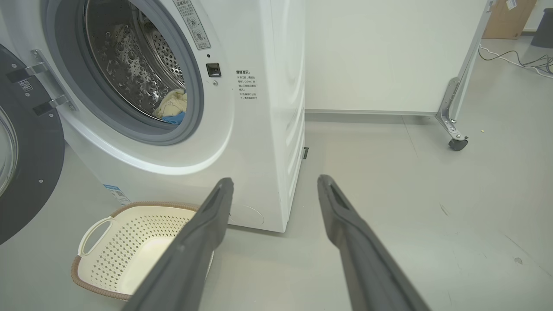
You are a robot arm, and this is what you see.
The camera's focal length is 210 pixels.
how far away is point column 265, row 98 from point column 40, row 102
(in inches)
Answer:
18.4in
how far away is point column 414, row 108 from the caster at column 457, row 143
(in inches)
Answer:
8.5in
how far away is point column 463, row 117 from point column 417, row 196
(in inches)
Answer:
24.3in
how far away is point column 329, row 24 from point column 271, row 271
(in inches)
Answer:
32.3in
